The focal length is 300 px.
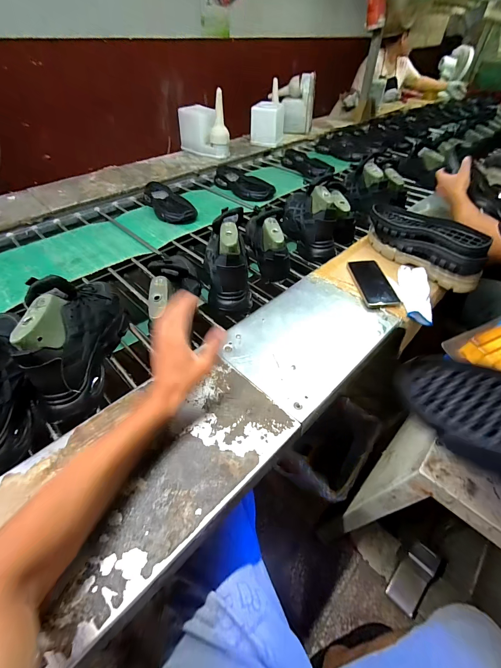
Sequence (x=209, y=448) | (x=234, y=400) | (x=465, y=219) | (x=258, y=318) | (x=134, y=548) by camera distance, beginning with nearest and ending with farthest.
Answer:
1. (x=134, y=548)
2. (x=209, y=448)
3. (x=234, y=400)
4. (x=258, y=318)
5. (x=465, y=219)

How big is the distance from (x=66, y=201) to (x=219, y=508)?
110.0cm

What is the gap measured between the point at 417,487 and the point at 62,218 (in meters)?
1.223

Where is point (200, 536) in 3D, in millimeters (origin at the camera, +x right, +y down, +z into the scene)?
(-60, 246, 359)

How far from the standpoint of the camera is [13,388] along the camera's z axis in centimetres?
46.2

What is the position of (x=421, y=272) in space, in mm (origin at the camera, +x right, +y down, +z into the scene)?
(405, -146, 697)

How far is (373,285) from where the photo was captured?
67.5 centimetres

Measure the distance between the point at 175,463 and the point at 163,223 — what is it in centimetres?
81.0

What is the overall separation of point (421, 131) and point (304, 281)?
1691 mm

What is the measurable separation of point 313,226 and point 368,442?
60.9 cm

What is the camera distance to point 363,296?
0.661m

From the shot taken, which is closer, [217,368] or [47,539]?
[47,539]

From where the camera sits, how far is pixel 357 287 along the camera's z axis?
2.236ft

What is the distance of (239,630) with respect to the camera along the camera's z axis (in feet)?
1.280

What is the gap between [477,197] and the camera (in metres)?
0.866

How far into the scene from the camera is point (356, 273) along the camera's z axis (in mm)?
709

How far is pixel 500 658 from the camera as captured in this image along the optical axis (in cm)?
44.2

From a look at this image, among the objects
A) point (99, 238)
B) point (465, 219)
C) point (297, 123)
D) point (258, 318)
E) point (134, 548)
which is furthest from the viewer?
point (297, 123)

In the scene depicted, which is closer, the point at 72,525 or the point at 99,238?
the point at 72,525

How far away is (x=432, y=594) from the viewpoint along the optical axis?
0.840 metres

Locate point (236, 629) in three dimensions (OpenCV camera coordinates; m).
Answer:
(-0.019, 0.391, 0.390)

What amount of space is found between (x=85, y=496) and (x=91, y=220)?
3.376ft

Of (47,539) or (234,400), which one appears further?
(234,400)
